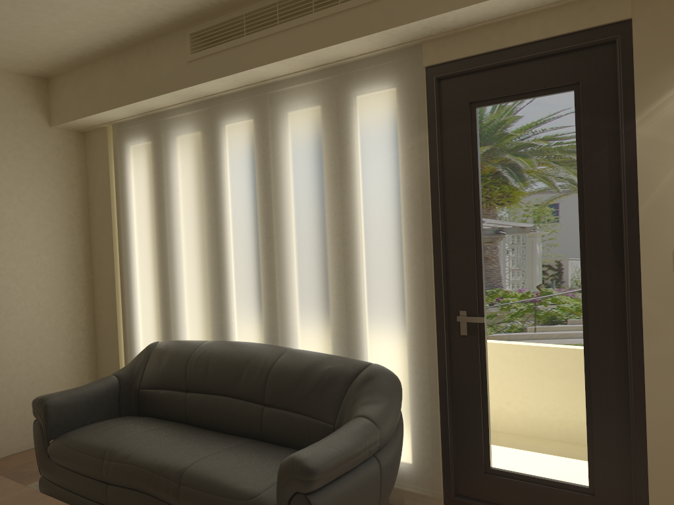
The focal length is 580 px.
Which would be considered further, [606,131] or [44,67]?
[44,67]

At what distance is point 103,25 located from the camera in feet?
12.3

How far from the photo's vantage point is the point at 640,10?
2544 mm

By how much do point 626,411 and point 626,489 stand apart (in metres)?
0.36

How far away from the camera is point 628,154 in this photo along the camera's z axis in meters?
2.60

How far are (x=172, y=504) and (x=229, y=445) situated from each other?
402 millimetres

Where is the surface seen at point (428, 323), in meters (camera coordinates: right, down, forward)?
(0.50, 0.39, 3.19)

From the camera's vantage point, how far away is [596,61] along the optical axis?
8.79 ft

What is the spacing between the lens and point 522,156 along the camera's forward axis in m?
2.93

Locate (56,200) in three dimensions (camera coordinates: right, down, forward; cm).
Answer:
(-235, -44, 488)

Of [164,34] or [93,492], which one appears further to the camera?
[164,34]

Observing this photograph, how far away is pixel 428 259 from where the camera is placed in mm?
3172

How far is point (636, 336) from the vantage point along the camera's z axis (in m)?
2.61

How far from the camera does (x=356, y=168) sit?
342cm

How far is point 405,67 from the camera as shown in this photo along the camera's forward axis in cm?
321

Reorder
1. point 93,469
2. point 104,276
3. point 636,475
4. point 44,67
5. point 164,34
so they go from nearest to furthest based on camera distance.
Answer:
point 636,475 < point 93,469 < point 164,34 < point 44,67 < point 104,276

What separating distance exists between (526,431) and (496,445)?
0.61 ft

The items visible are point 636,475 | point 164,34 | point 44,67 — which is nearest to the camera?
point 636,475

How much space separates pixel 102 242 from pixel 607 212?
4003mm

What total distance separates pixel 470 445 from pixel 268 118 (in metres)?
2.34

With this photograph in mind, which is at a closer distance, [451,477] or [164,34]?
[451,477]

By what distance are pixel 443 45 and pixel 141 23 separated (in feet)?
6.49

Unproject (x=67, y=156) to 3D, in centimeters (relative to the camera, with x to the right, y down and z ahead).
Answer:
(-230, -82, 497)
